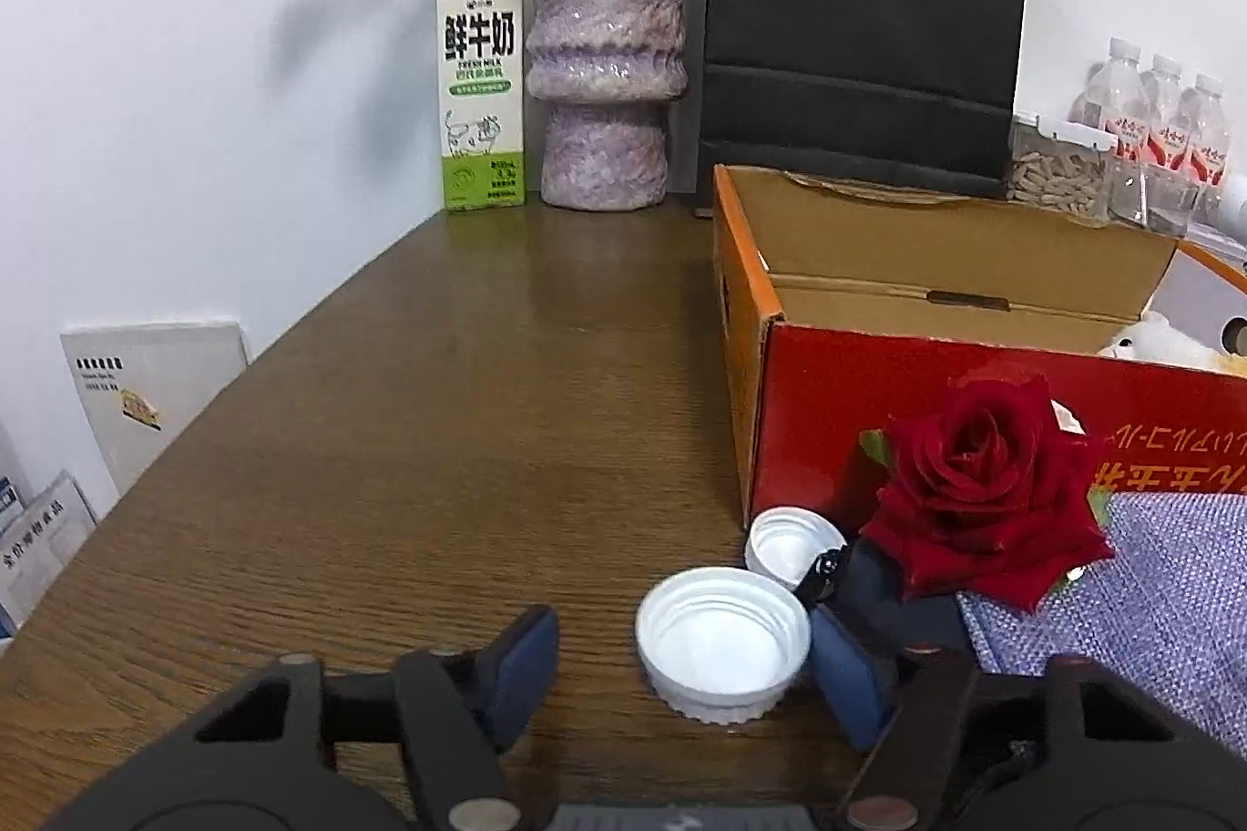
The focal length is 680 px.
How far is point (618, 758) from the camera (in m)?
0.145
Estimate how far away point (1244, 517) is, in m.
0.129
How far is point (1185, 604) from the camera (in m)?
0.118
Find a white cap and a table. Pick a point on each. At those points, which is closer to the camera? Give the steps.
White cap: pixel (722, 645), depth ≈ 15.2 cm
Table: pixel (419, 434), depth ≈ 25.4 cm
Compare the depths: 15.2 < 25.4
Closer to the camera: white cap
